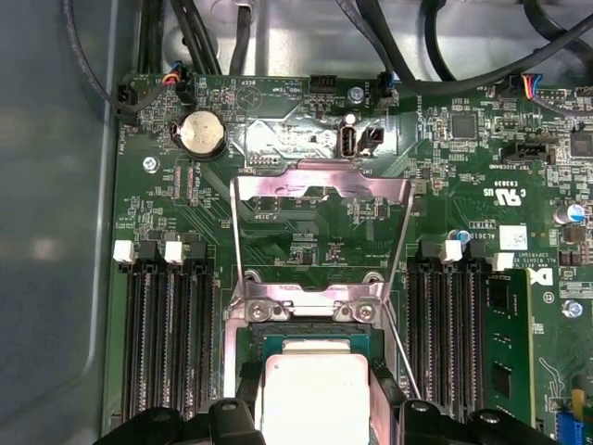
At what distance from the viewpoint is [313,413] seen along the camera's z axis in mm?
148

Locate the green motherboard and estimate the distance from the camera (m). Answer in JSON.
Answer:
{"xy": [462, 167], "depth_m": 0.173}

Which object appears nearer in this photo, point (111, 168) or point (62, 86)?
point (62, 86)

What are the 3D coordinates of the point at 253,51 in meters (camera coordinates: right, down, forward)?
(-0.022, -0.091, 0.191)

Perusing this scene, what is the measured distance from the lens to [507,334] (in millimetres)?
145

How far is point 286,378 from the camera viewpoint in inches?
5.85

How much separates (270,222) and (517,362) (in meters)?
0.11

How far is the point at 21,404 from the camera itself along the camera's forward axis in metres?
0.11

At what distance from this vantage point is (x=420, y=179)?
17.1cm

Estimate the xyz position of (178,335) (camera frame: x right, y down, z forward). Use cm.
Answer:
(-5.1, 4.7, 16.0)

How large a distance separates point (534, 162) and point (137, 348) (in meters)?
0.20

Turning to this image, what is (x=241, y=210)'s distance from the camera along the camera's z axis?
0.552ft

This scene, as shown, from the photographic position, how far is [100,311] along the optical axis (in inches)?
6.20

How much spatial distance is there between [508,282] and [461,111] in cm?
8.3

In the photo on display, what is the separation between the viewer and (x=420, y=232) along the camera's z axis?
0.17 m

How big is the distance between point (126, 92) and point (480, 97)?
6.53 inches

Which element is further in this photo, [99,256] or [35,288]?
[99,256]

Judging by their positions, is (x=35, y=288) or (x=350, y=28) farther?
(x=350, y=28)
